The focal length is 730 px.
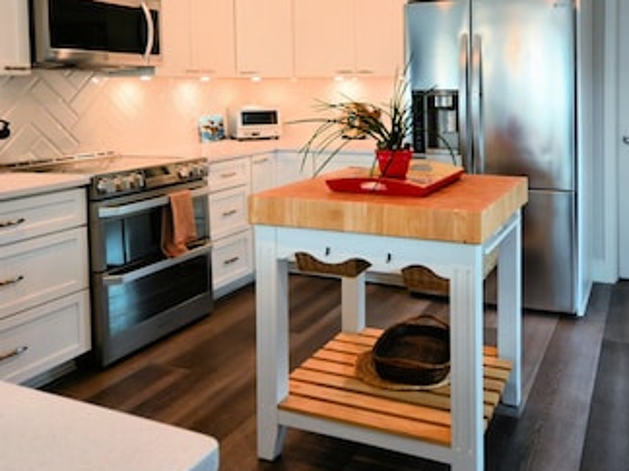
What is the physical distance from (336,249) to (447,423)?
2.13ft

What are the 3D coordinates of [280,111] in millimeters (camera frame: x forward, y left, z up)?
(5586, 260, 959)

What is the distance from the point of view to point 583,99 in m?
4.10

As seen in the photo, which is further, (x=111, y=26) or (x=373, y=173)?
(x=111, y=26)

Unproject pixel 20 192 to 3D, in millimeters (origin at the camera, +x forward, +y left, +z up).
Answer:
(2942, 1176, 174)

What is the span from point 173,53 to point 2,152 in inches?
48.3

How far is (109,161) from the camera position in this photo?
3.89 m

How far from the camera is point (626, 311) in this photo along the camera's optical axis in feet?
13.7

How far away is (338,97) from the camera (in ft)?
17.5

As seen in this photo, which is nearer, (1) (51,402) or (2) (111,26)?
(1) (51,402)

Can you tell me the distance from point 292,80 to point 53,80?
6.73ft

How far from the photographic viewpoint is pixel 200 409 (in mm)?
2979

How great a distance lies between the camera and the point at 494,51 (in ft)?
13.2

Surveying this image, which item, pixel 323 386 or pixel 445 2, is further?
pixel 445 2

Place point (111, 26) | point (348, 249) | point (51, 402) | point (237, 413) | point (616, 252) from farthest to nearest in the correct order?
point (616, 252)
point (111, 26)
point (237, 413)
point (348, 249)
point (51, 402)

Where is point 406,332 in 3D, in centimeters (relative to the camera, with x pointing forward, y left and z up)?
(277, -35, -36)

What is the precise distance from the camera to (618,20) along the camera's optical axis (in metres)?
4.57

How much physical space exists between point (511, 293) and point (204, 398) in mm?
1325

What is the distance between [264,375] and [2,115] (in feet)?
6.80

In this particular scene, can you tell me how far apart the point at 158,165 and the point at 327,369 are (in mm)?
1516

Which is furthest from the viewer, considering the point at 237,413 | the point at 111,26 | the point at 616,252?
the point at 616,252

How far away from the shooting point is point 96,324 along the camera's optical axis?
339 centimetres

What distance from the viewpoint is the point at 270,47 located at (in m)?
5.03
